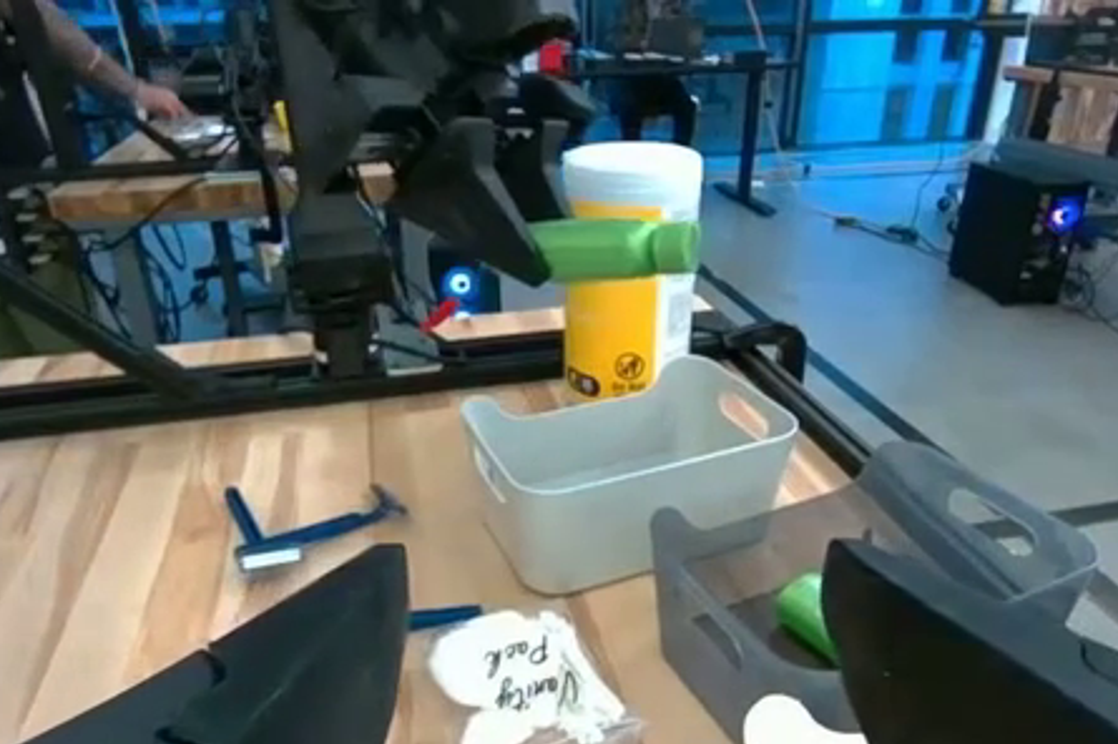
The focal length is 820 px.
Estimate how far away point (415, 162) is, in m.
0.360
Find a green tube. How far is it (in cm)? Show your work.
Position in the image: (596, 250)
Edge pixels: (543, 251), (697, 251)
Apparent span = 697 - 543 = 154 px
Real span ≈ 7.5 cm
Depth = focal length × real span / apparent span = 820 × 7.5 / 154 = 39.9 cm
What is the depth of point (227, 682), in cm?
6.7
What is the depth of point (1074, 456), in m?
2.339
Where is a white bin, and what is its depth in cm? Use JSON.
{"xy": [707, 476], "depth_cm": 48.9}
